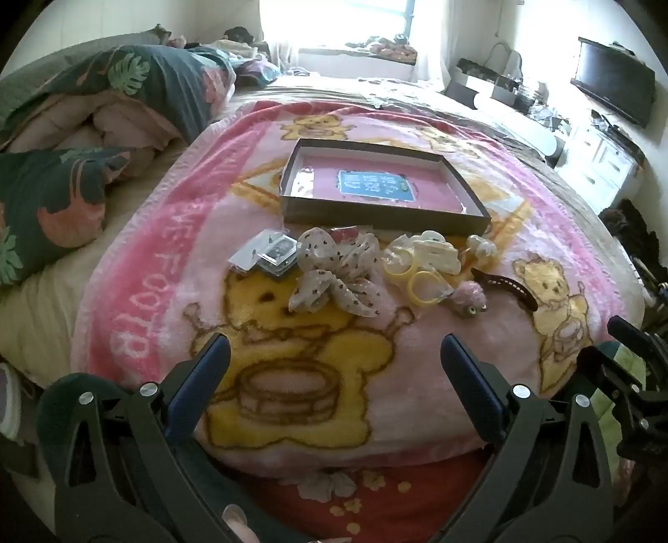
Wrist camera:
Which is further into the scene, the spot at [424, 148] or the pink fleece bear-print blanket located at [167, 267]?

The spot at [424, 148]

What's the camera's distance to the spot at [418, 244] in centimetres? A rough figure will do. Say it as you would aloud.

Twenty-seven centimetres

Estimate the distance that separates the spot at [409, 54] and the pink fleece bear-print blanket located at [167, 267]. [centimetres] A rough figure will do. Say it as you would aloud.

Three hundred fourteen centimetres

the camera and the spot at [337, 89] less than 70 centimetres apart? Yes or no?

No

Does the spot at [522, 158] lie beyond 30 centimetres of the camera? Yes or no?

Yes

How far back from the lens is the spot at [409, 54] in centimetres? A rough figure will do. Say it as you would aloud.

Two hundred five centimetres

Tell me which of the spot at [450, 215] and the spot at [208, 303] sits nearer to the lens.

The spot at [208, 303]

